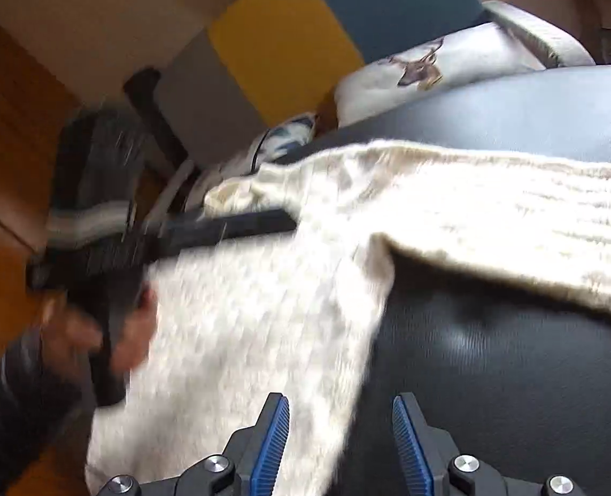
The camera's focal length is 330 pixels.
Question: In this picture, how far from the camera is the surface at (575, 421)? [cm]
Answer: Somewhere near 10.0 cm.

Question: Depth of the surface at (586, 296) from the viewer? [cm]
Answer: 13.0 cm from the camera.

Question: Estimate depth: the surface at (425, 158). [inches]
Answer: About 11.1 in from the camera.

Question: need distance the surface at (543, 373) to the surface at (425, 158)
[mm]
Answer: Around 214 mm, point to point.

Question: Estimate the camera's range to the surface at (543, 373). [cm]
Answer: Its depth is about 12.6 cm.

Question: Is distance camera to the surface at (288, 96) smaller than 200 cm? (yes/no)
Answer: Yes

